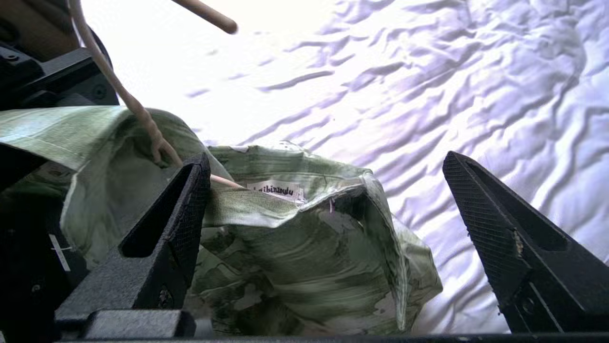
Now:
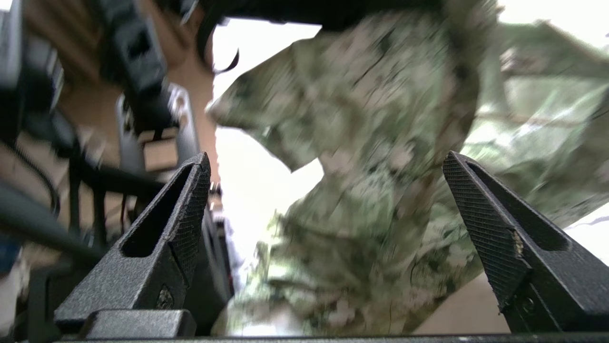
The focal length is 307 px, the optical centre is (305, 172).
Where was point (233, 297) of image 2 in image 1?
hidden
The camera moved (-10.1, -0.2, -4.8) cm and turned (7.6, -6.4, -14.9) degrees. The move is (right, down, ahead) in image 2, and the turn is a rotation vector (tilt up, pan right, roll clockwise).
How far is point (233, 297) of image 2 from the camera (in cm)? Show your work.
Match in image 1: hidden, so can't triangulate
Estimated depth ≈ 53.7 cm
